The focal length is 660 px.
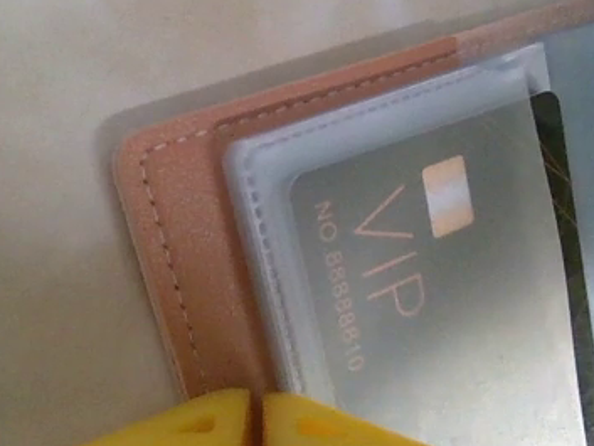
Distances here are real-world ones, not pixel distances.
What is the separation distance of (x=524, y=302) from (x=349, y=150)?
42mm

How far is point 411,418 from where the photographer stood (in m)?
0.104

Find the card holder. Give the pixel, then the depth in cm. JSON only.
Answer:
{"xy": [185, 263], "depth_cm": 8.9}

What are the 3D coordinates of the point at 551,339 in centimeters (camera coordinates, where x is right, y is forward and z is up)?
(4.3, 11.7, -2.0)

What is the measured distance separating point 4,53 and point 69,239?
0.96 inches

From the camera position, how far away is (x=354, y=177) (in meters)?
0.095

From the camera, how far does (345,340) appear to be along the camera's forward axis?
0.096 meters

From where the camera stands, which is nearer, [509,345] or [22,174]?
[22,174]

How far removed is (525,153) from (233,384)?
60 millimetres

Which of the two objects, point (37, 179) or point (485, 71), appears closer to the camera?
point (37, 179)

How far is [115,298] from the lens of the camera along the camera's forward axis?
8.7 cm

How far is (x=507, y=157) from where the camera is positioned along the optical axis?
0.356ft

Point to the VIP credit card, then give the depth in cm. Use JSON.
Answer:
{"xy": [446, 313], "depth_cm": 10.5}

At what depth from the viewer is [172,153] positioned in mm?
88

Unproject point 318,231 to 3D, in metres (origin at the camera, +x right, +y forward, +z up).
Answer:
(0.003, 0.093, -0.001)

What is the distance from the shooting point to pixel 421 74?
0.105 m

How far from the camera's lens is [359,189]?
95mm

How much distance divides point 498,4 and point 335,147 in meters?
0.047
